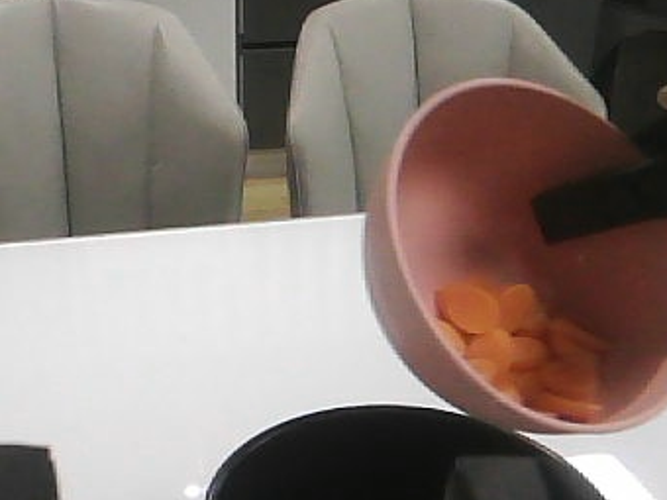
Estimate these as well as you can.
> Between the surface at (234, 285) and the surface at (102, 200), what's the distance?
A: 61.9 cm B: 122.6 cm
A
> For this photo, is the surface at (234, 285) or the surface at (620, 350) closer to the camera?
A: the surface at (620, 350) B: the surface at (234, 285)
A
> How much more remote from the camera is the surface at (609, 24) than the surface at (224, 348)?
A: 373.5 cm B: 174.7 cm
B
